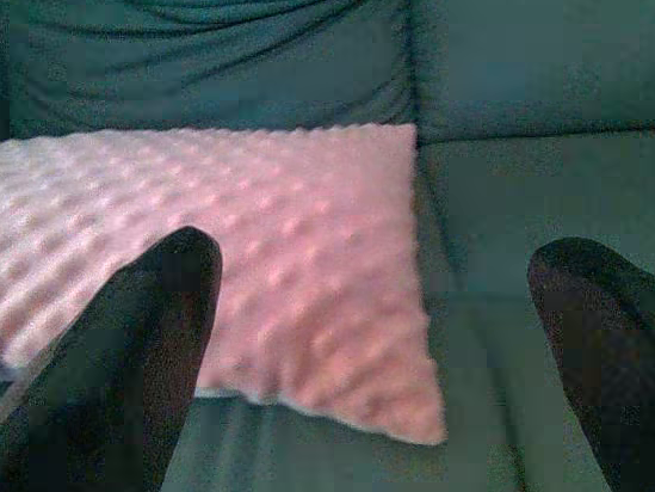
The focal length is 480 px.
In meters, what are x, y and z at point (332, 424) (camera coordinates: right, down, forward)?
(0.002, 0.085, 0.232)

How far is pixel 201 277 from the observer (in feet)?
0.289

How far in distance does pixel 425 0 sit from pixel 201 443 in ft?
1.715

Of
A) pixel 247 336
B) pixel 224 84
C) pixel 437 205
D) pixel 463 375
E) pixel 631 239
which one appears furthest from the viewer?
pixel 224 84

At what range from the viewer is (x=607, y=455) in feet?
0.247

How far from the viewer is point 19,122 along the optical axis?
576mm

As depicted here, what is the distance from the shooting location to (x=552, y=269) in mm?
92

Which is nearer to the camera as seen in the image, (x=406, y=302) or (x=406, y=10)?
(x=406, y=302)

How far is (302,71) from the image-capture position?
0.526 m

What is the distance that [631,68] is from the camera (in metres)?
0.502

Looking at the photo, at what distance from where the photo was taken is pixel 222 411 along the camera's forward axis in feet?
0.807

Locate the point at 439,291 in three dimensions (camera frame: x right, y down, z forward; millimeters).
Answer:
(79, 32, 337)

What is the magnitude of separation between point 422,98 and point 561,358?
0.517m

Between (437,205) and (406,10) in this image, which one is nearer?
(437,205)

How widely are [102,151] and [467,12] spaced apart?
425mm

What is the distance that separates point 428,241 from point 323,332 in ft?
0.673

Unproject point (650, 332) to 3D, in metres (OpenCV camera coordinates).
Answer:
(0.044, 0.012, 0.065)

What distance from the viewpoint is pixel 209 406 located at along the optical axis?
0.818 feet

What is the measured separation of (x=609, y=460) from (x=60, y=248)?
24.6cm

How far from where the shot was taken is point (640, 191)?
16.26 inches

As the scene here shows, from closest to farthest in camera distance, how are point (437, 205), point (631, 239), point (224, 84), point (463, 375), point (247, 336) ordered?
point (247, 336) → point (463, 375) → point (631, 239) → point (437, 205) → point (224, 84)

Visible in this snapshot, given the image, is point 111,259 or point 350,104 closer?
point 111,259

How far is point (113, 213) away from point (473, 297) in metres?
0.231
